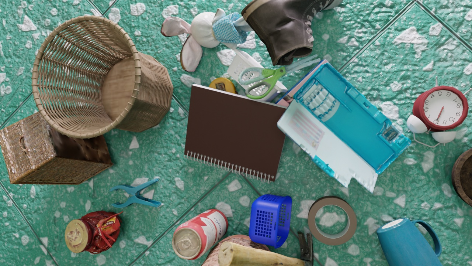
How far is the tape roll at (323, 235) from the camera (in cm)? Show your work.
Edges: (332, 195), (332, 245)
Actual size: about 10.0 cm
Size in the image = 245 - 195 = 50 px
Focal length: about 340 px
Distance = focal length * actual size / size in the image = 340 * 10.0 / 50 = 68.0 cm
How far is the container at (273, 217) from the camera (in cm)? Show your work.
Edges: (275, 195), (275, 248)
Actual size: about 10.5 cm
Size in the image = 248 - 195 = 53 px
Distance = focal length * actual size / size in the image = 340 * 10.5 / 53 = 67.4 cm
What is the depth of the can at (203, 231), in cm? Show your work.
Edges: (173, 250), (227, 220)
Actual size: about 12.2 cm
Size in the image = sqrt((227 - 173)^2 + (250 - 220)^2) = 62 px
Distance = focal length * actual size / size in the image = 340 * 12.2 / 62 = 66.9 cm
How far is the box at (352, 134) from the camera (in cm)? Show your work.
Edges: (293, 86), (383, 170)
Actual size: about 23.3 cm
Size in the image = sqrt((383 - 293)^2 + (170 - 86)^2) = 123 px
Distance = focal length * actual size / size in the image = 340 * 23.3 / 123 = 64.4 cm
